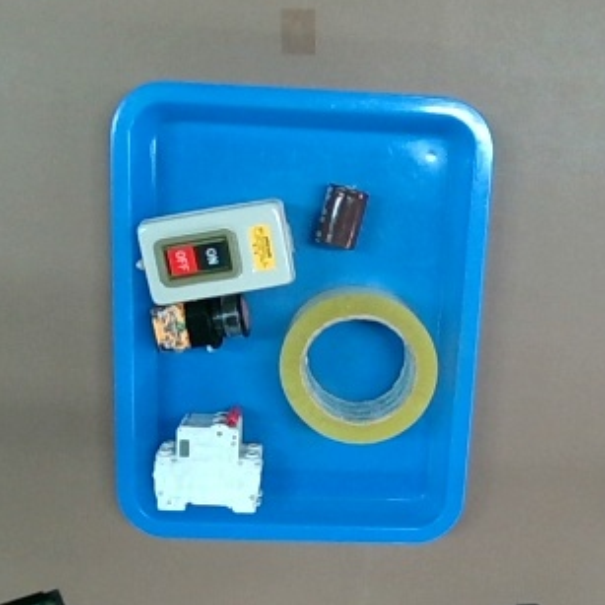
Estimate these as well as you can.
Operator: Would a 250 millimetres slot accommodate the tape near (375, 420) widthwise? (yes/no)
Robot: yes
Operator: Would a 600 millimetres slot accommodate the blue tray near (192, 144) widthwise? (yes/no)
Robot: yes
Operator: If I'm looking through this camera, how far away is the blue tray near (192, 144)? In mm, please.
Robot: 546 millimetres
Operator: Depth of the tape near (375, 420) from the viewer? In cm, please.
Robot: 55.4 centimetres
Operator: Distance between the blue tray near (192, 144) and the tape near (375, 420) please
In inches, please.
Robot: 9.4 inches
